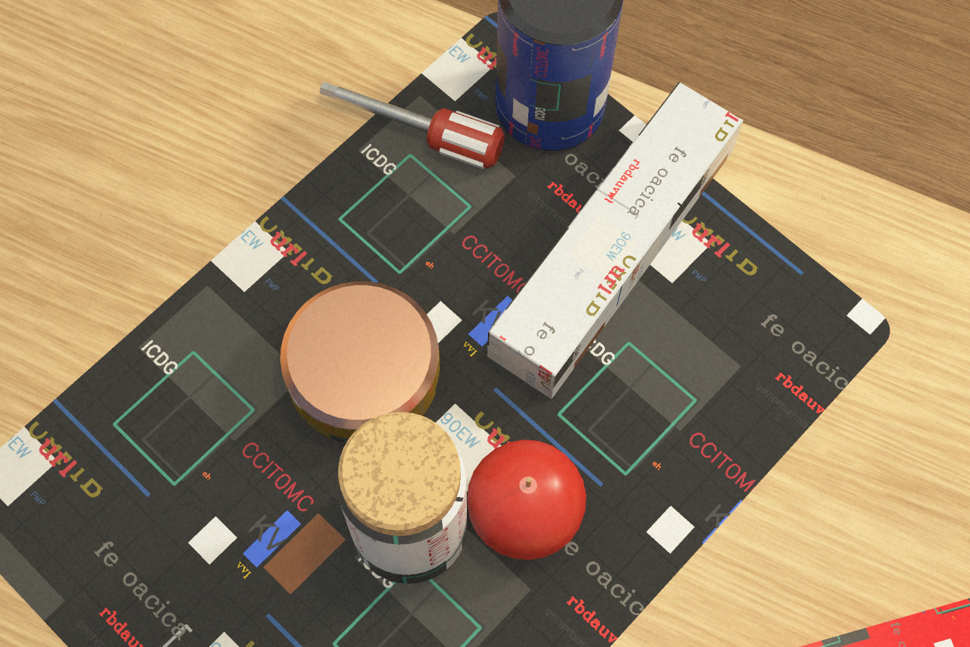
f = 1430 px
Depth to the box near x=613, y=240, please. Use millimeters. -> 783 mm
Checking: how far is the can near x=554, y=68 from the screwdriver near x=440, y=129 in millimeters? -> 94 mm
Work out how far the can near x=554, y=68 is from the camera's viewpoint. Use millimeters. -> 759 mm
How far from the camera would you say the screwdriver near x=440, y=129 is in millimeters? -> 825 mm
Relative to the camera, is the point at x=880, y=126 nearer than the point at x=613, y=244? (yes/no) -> no
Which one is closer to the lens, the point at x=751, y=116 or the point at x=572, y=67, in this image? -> the point at x=572, y=67
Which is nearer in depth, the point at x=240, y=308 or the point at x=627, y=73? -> the point at x=240, y=308
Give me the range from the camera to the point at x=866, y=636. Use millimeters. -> 730 mm
